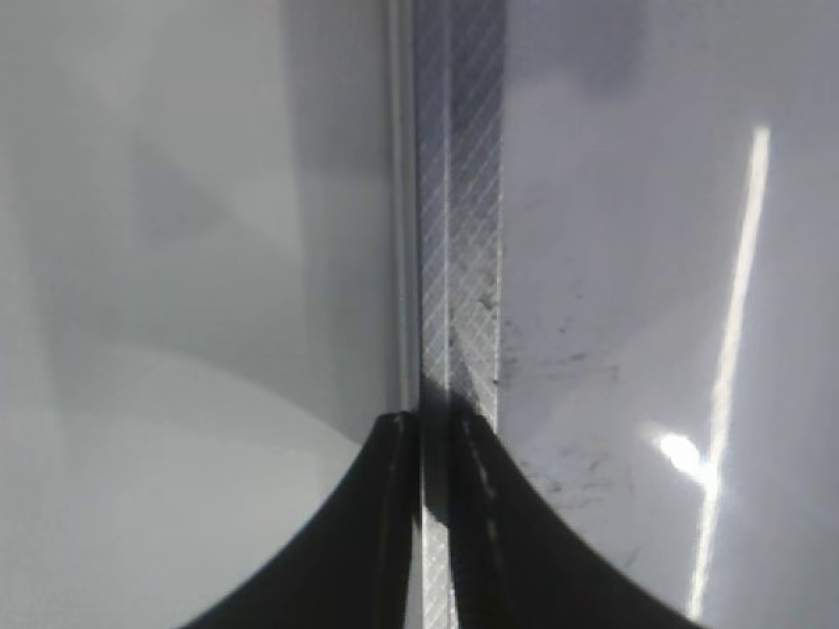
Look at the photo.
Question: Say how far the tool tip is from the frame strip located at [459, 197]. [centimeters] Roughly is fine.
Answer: 5 cm

